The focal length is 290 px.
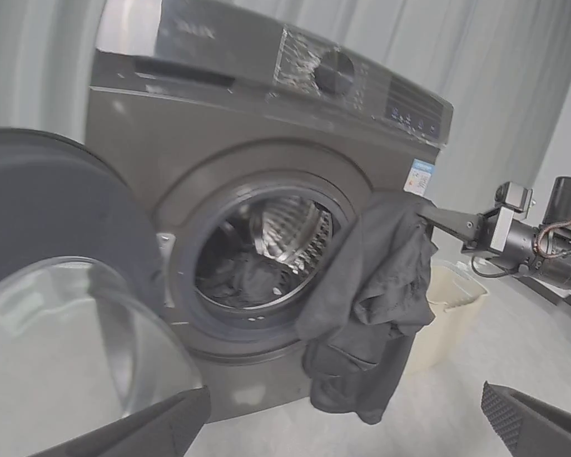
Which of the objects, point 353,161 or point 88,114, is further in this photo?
point 353,161

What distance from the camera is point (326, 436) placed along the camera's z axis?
0.667 m

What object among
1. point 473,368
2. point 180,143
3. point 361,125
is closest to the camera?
point 180,143

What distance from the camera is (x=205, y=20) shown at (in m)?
0.300

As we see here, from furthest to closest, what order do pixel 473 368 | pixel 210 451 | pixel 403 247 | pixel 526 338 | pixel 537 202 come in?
pixel 537 202
pixel 526 338
pixel 473 368
pixel 210 451
pixel 403 247

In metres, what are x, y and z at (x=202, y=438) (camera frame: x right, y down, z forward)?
(-0.225, 0.508, 0.607)

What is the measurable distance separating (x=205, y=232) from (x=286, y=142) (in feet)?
0.577

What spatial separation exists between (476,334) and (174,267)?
144.8 cm

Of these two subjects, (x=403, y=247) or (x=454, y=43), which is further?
(x=454, y=43)

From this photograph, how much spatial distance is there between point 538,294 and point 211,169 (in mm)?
2766

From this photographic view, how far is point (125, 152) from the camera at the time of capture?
33.8 centimetres

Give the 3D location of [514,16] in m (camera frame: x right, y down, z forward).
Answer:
(1.155, -1.179, 1.033)

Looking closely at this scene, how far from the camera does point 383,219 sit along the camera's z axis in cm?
30.9

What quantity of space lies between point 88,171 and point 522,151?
2352 mm

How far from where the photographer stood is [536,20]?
1092mm

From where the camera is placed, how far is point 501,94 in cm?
125.7

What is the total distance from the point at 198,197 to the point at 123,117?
5.66 inches

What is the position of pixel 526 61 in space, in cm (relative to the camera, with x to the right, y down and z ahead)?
(138.8, -104.9, 121.1)

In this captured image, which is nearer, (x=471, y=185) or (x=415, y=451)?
(x=415, y=451)

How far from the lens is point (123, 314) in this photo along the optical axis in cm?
26.6

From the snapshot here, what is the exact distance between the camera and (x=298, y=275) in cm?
71.1

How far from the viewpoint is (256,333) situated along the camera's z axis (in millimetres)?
565

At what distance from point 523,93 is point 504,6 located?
1.958 ft
